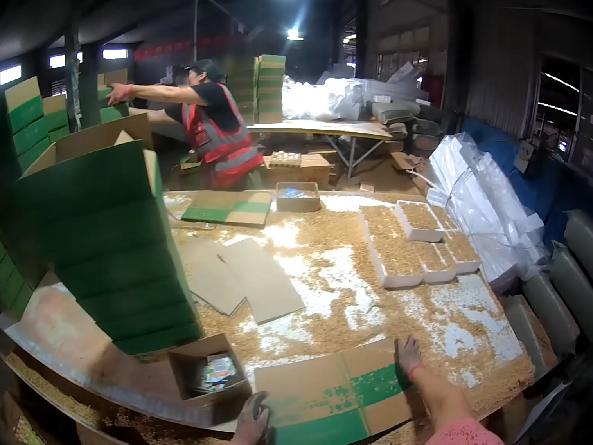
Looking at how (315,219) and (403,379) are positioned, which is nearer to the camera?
(403,379)

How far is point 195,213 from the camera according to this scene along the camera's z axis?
114.6 centimetres

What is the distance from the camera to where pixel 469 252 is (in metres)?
0.915

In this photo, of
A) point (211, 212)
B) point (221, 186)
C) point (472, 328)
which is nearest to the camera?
point (472, 328)

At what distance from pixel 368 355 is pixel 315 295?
0.951ft

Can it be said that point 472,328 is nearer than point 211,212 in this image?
Yes

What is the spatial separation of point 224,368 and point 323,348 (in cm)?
29.5

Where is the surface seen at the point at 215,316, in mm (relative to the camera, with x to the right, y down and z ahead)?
(-260, 305, 707)

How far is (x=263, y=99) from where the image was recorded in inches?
109.22

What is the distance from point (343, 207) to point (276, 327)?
2.648 ft

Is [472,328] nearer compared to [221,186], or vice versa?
[472,328]

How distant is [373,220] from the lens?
42.77 inches

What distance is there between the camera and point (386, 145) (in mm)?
3319

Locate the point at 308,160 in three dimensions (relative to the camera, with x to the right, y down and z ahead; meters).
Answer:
(0.107, -0.560, 2.134)

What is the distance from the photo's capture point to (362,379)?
545 millimetres

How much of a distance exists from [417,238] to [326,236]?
1.382ft

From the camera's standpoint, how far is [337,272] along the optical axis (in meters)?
0.923

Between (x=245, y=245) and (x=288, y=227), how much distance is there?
0.234m

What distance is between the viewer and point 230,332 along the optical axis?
0.672 metres

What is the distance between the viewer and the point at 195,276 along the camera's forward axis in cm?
82.9

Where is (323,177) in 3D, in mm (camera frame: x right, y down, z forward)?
(255, -421, 2237)

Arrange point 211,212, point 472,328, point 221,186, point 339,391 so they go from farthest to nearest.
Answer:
point 221,186 > point 211,212 > point 472,328 > point 339,391

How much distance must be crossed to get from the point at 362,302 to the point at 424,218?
0.524 metres
